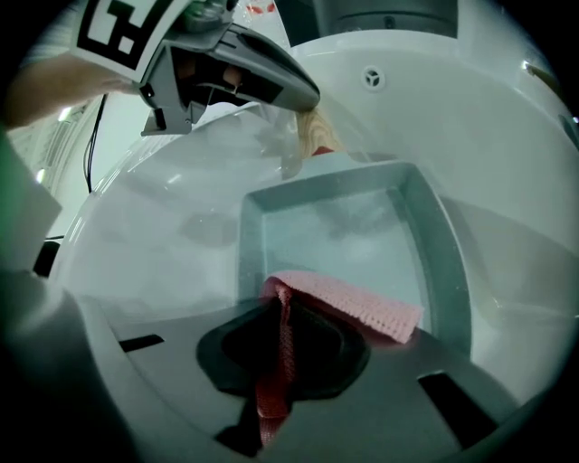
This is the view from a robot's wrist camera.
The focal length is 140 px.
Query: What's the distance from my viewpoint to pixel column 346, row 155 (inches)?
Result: 4.2 inches
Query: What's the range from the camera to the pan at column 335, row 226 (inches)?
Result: 4.8 inches
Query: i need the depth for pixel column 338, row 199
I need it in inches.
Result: 5.1 inches
